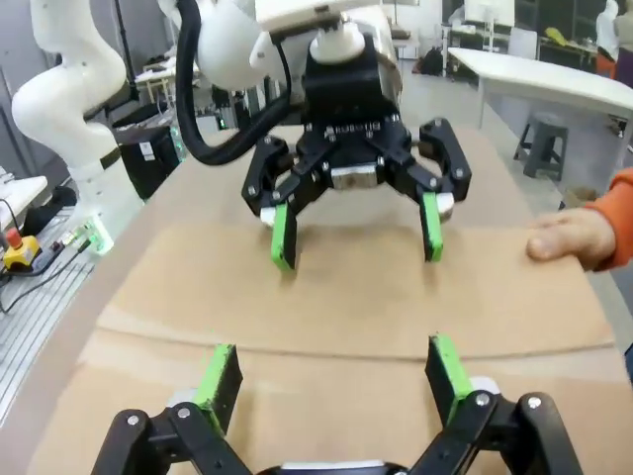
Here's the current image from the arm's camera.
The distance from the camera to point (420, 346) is 0.185 metres.
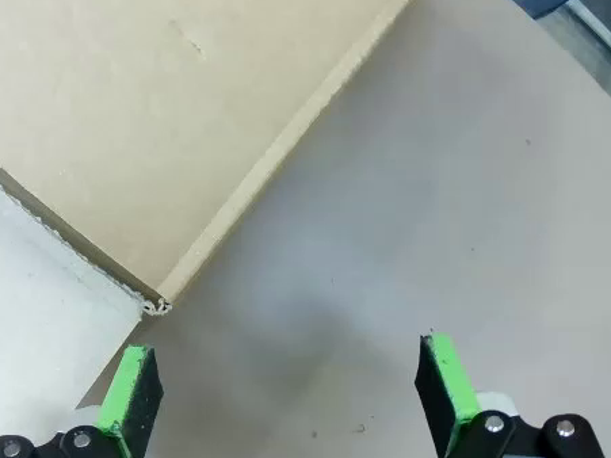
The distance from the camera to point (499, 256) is 0.283 metres.
